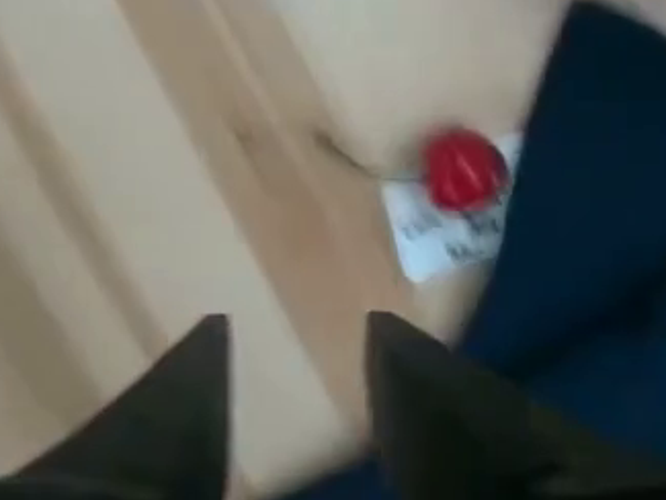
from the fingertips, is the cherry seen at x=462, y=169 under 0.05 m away No.
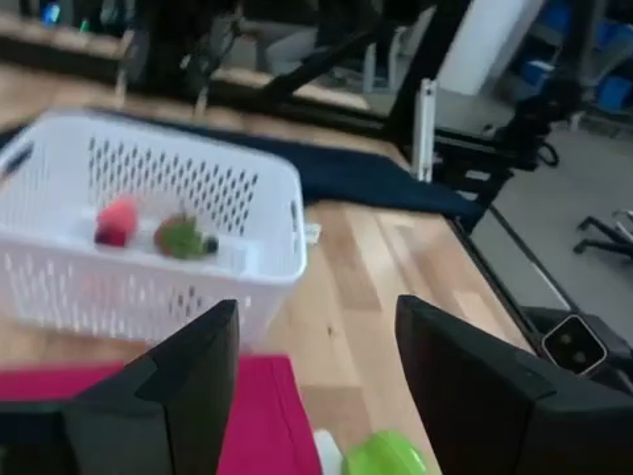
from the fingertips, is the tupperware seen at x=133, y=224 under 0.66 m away Yes.
